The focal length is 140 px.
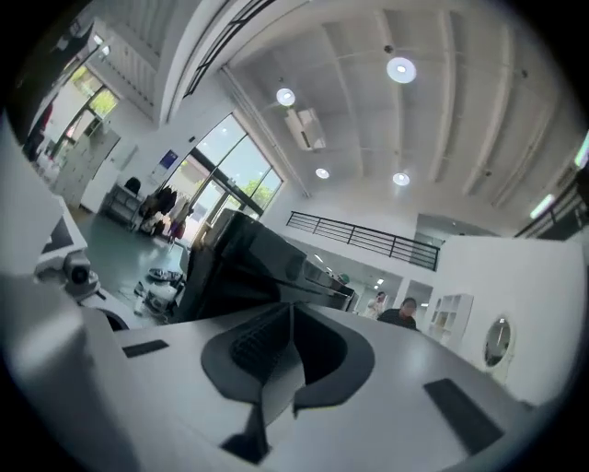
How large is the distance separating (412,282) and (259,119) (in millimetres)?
6921

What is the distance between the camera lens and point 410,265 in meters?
3.381

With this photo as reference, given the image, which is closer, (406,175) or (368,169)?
(406,175)

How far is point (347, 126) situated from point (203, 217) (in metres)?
5.448

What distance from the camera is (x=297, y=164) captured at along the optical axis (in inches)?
212.71

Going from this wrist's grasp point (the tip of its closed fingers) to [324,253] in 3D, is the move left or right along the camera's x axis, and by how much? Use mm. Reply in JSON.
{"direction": "right", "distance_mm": 1173}

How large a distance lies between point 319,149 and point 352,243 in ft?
12.330

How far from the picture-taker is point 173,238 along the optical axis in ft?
10.589

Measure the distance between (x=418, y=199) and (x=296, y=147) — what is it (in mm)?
5003

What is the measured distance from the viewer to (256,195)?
17.163ft

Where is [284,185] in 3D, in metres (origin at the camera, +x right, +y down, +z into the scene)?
(-0.357, -2.059, 5.676)

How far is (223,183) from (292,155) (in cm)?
284.7

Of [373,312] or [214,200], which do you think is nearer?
[373,312]

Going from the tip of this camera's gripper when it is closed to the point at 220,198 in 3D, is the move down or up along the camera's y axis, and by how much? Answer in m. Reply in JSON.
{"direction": "up", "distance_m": 1.262}

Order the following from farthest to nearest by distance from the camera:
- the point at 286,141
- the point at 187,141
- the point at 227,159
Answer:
the point at 286,141
the point at 227,159
the point at 187,141

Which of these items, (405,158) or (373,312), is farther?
(405,158)

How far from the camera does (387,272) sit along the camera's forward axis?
11.957 ft

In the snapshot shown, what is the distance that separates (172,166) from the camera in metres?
2.711

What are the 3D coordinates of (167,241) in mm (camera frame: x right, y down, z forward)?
(-3511, 210, 3110)

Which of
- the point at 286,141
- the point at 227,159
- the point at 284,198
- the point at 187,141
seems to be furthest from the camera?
the point at 284,198

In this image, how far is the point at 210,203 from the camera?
4.090 m

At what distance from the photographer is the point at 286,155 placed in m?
4.870

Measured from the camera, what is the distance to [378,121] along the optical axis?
299.1cm

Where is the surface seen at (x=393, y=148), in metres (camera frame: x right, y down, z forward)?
(3.206, -2.741, 3.459)

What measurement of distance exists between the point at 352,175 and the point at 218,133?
5.228 meters

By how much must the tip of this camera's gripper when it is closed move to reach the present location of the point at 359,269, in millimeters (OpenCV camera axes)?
(2328, 1182, 4425)

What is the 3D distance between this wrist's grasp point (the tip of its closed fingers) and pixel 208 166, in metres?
4.893
